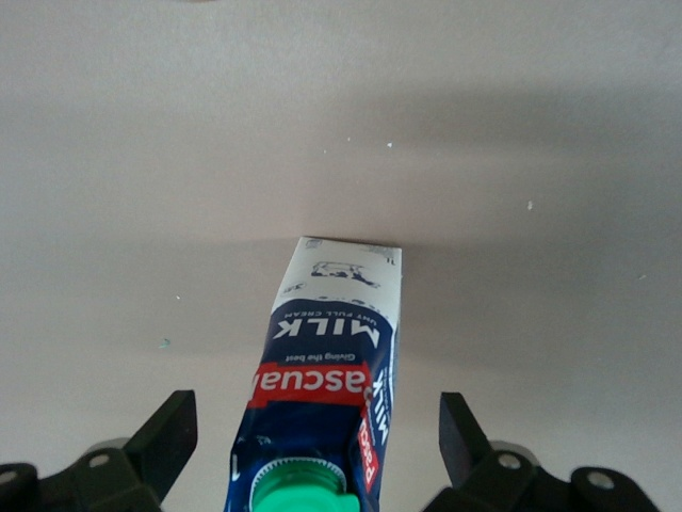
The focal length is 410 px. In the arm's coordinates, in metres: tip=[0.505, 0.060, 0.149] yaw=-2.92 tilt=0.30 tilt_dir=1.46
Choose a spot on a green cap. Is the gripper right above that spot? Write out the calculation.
Green cap: at (296, 485)
Spot straight below the gripper: (318, 416)
Error right in the image ≈ -0.001 m
Error up in the image ≈ 0.005 m, after correcting for the viewing angle (in raw pixels, the point is below the landing spot)
Image right, in the arm's axes = (cos(yaw), sin(yaw)) = (cos(-2.92), sin(-2.92)) = (-0.976, -0.220)
Image up, in the arm's axes = (-sin(yaw), cos(yaw)) = (0.220, -0.976)
Move = error right × image right + error up × image up = -0.001 × (-0.976, -0.220) + 0.005 × (0.220, -0.976) = (0.002, -0.005) m
New position = tip + move = (0.505, 0.060) + (0.002, -0.005) = (0.507, 0.055) m
Distance to move = √(0.002² + (-0.005)²) = 0.005 m
Lined up (within 0.02 m)? 0.005 < 0.02, so yes
